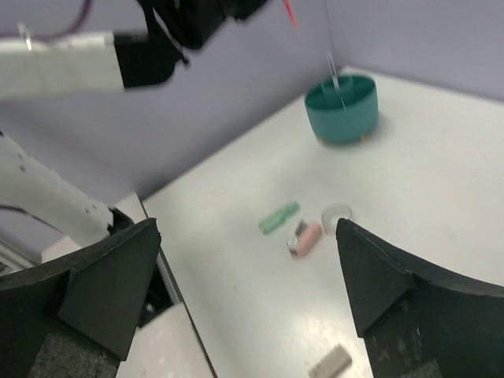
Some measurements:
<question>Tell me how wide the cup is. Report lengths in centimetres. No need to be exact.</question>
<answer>~14cm.</answer>
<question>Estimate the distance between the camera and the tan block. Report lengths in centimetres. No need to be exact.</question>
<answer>~38cm.</answer>
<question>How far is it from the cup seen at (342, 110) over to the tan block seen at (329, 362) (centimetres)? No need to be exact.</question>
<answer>~43cm.</answer>
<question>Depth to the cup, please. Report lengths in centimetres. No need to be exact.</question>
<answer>~59cm.</answer>
